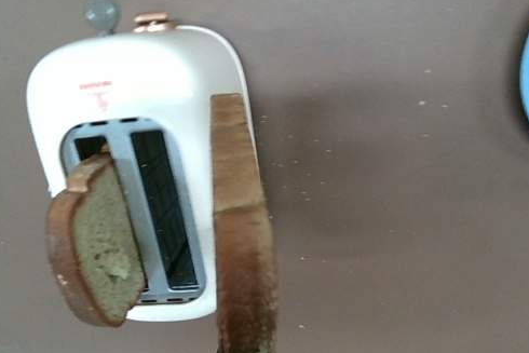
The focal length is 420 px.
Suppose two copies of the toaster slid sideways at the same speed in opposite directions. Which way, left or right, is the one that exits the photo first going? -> Left.
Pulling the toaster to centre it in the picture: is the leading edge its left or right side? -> Right.
